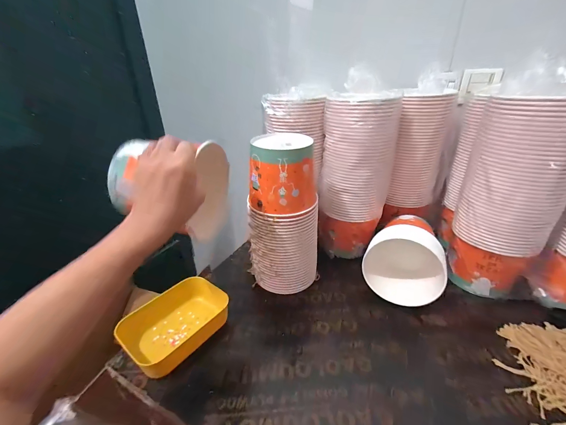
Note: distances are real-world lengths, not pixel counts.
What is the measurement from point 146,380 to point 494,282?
0.743m

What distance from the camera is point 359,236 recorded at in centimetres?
70.1

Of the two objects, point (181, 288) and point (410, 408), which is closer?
point (410, 408)

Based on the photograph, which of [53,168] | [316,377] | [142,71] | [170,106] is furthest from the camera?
[170,106]

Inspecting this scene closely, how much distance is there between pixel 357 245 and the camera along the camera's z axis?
708mm

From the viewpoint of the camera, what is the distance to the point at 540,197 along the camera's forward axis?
0.461 m

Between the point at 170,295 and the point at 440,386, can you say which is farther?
the point at 170,295

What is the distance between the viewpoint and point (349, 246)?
71.6cm

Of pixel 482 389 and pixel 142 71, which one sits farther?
pixel 142 71

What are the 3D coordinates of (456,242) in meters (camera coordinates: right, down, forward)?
(0.420, 0.072, 0.604)

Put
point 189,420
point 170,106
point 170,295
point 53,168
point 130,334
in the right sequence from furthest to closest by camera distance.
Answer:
point 170,106 > point 53,168 > point 170,295 > point 130,334 > point 189,420

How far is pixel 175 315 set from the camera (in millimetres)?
554

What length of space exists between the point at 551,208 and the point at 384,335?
1.298 feet

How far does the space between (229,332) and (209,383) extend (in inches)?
4.04

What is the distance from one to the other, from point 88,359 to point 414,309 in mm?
742

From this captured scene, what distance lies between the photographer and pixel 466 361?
0.456m

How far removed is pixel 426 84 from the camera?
24.01 inches

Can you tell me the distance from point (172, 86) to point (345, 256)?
119.5 centimetres

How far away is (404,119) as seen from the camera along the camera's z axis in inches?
24.28

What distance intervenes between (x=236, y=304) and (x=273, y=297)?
88 mm

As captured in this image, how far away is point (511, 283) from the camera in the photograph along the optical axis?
0.559m

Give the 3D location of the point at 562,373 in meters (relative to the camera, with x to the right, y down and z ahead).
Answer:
(0.464, 0.267, 0.415)

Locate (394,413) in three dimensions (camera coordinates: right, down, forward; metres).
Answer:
(0.175, 0.314, 0.390)
